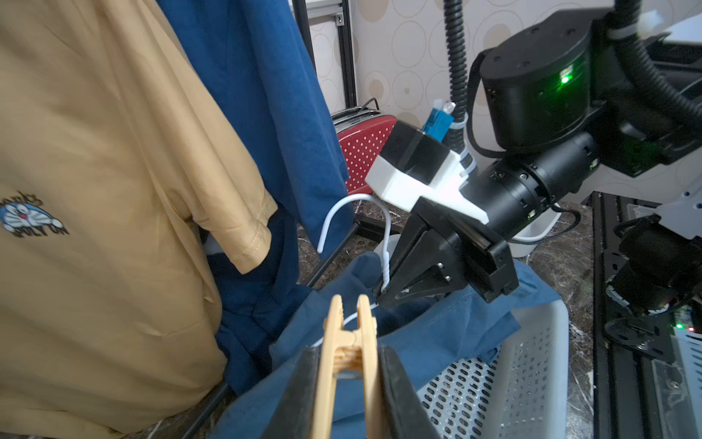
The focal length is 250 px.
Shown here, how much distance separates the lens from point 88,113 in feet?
0.550

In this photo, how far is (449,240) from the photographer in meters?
0.188

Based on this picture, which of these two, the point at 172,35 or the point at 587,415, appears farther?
the point at 587,415

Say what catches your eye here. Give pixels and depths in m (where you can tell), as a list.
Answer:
- orange-yellow clothespin (349, 338): 0.089 m
- white hanger (385, 242)

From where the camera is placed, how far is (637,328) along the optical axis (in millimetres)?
370

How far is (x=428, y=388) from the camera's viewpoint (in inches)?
13.91

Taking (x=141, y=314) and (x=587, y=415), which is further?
(x=587, y=415)

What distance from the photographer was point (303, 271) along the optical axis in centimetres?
54.7

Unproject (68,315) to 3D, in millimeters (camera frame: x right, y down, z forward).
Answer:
(-260, 84, 227)

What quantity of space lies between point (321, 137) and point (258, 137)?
61 millimetres

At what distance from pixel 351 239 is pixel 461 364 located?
0.327 m

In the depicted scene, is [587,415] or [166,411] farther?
[166,411]

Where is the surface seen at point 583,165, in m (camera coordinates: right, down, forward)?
(0.178, -0.038, 0.186)

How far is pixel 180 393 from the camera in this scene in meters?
0.340

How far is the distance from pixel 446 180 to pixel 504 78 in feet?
0.224

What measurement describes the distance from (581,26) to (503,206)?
108 mm

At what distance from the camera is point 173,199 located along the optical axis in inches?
8.02

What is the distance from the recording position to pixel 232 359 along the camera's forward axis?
35.4 centimetres
